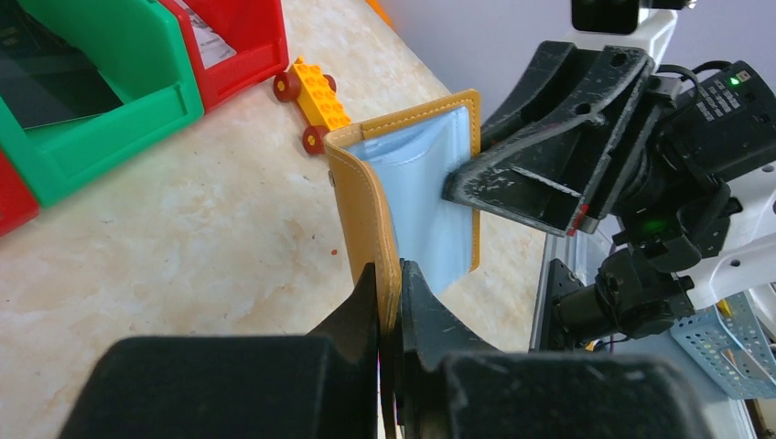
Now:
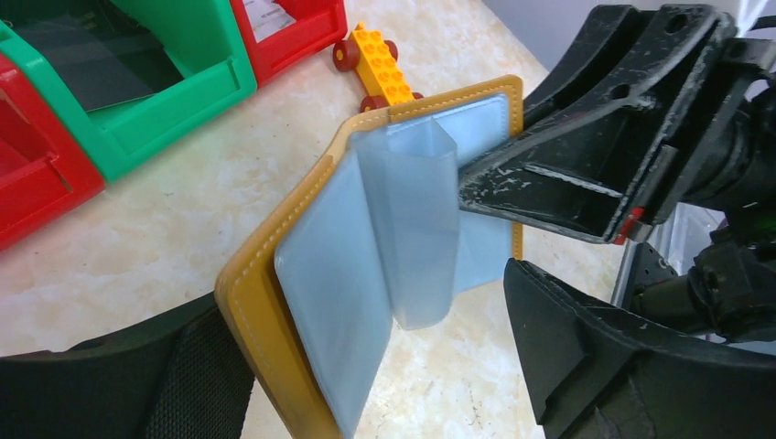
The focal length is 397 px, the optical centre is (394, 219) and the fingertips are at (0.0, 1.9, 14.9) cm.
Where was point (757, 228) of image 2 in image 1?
[645, 230]
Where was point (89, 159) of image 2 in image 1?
[23, 182]
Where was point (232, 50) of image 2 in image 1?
[181, 75]
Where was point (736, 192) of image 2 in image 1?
[636, 199]
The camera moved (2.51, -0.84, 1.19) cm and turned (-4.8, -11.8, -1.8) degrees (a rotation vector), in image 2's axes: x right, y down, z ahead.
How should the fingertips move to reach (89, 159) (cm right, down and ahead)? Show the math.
In image 1: (23, 182)
Lens distortion: small
Corrected for the turn = (23, 182) rotated by (4.8, 11.8, 1.8) degrees = (152, 147)
Disparity in x = 152 - 89 = 63 px
Pixels from centre = 152 - 394 = -242 px
Depth = (focal length × move right - pixels from centre × move ahead) / disparity = (397 × 2.51 - (-242) × 1.19) / 63 = (996.47 - (-287.98)) / 63 = 1284.45 / 63 = 20.4 cm
Right of the camera ≈ -16.0 cm
Down from the camera ≈ -3.1 cm
Offset = (right, down, depth) - fingertips = (-16.0, -3.1, 20.4) - (0.0, 1.9, 14.9) = (-16.0, -5.0, 5.5) cm
Is that point where the fingertips would close? no
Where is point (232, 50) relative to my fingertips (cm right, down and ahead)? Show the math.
In image 1: (181, 75)
Lens distortion: small
Corrected for the turn = (181, 75) rotated by (4.8, 11.8, 1.8) degrees = (277, 45)
Disparity in x = 277 - 232 = 45 px
Pixels from centre = 277 - 394 = -117 px
Depth = (focal length × move right - pixels from centre × move ahead) / disparity = (397 × 2.51 - (-117) × 1.19) / 45 = (996.47 - (-139.23)) / 45 = 1135.7 / 45 = 25.2 cm
Right of the camera ≈ -10.4 cm
Down from the camera ≈ -10.9 cm
Offset = (right, down, depth) - fingertips = (-10.4, -10.9, 25.2) - (0.0, 1.9, 14.9) = (-10.4, -12.8, 10.3) cm
Is that point where the fingertips would close? no
